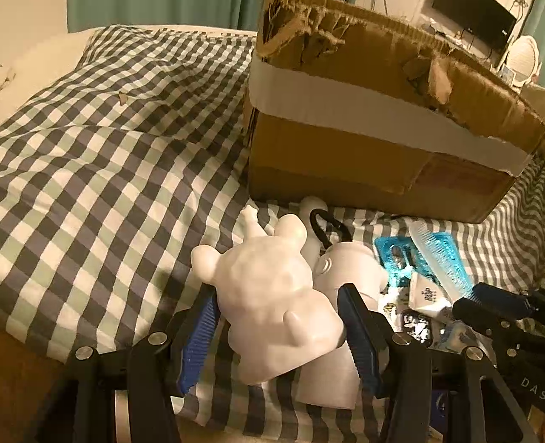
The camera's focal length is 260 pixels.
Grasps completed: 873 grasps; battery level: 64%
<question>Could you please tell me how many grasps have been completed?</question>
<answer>873 grasps have been completed.</answer>
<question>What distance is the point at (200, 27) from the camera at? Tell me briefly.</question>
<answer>Roughly 0.473 m from the viewpoint.</answer>
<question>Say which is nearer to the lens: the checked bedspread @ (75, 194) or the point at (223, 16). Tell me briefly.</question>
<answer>Going with the checked bedspread @ (75, 194).</answer>
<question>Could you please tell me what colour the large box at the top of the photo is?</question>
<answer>Brown</answer>
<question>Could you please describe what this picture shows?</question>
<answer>A black gripper with blue pads is around a pale pink, knobbly object on a checked cloth, with a worn cardboard box and some small packets nearby.</answer>
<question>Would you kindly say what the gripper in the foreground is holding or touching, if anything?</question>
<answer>A pale pink, knobbly object</answer>
